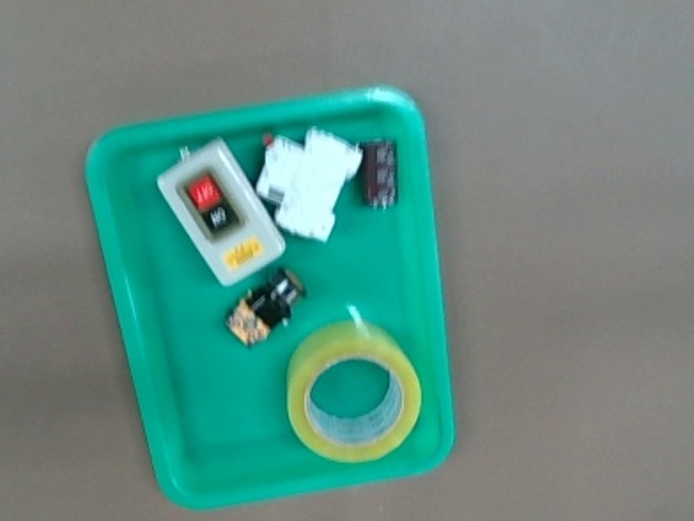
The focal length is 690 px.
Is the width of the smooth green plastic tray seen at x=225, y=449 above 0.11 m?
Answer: Yes
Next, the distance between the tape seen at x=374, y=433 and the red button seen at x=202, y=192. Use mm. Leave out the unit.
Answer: 246
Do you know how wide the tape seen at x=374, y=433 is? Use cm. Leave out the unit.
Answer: 11
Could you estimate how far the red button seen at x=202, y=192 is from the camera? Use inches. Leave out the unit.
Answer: 20
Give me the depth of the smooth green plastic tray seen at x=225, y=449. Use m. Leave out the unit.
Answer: 0.62
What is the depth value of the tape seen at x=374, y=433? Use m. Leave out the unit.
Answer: 0.58
